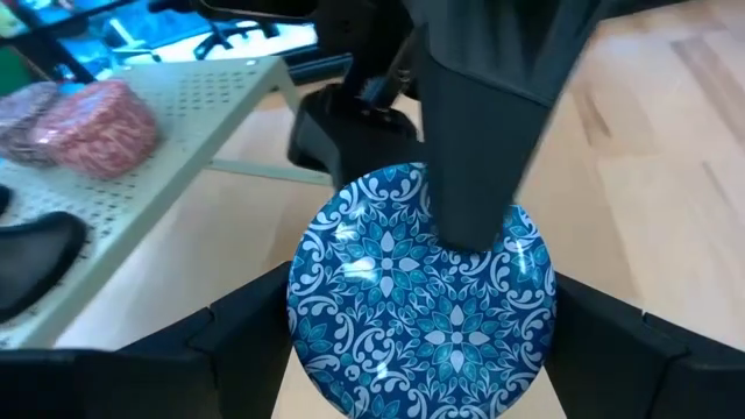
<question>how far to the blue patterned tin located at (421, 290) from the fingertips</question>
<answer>approx. 23 mm</answer>
